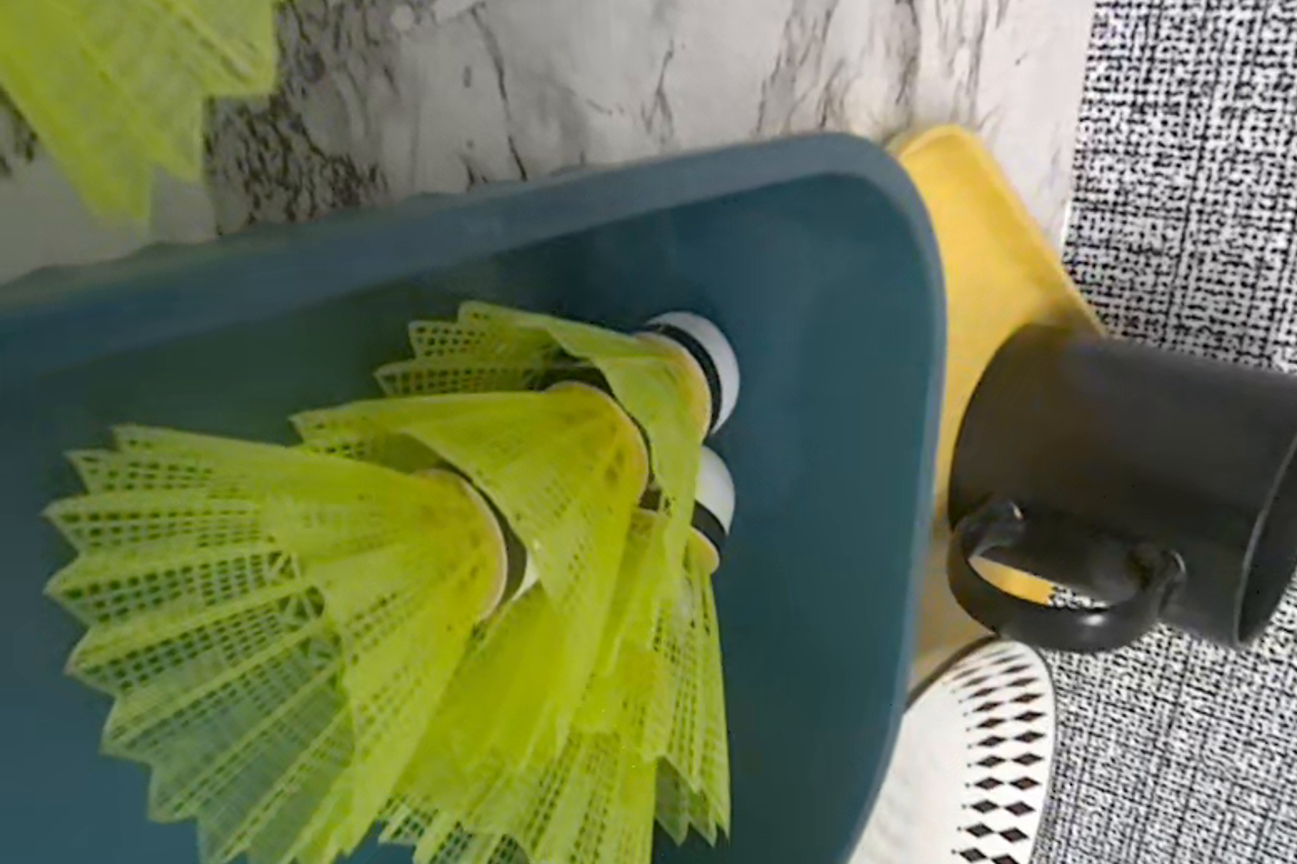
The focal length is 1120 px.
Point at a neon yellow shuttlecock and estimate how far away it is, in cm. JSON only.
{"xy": [285, 584], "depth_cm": 15.4}
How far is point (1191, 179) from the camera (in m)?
0.408
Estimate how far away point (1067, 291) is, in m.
0.371
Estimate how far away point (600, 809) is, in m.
0.205
